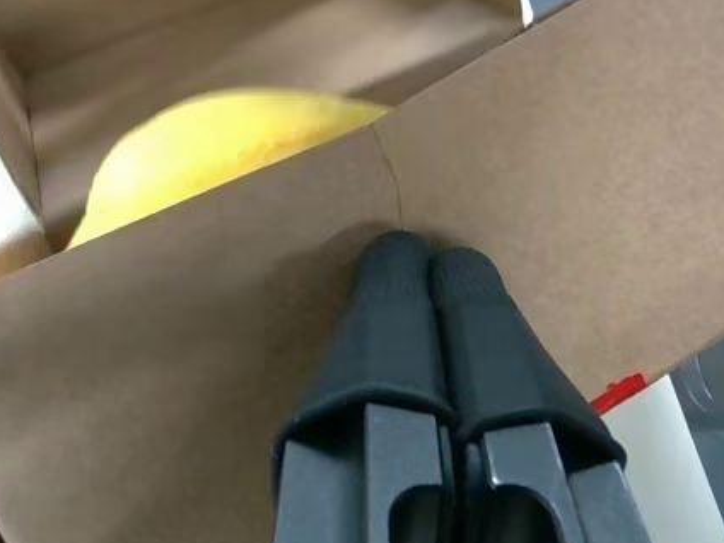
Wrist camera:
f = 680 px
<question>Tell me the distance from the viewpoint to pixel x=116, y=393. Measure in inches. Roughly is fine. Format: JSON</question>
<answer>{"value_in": 4}</answer>
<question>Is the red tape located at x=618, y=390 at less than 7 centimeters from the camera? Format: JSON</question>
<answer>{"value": false}</answer>
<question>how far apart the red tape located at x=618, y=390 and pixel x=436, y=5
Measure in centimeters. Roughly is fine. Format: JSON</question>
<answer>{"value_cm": 20}</answer>
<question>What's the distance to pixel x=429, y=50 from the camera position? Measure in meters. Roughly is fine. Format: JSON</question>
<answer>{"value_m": 0.26}</answer>
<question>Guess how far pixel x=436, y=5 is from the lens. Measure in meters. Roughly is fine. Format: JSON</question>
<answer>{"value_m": 0.28}</answer>
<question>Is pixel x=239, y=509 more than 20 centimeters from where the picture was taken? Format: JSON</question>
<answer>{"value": false}</answer>
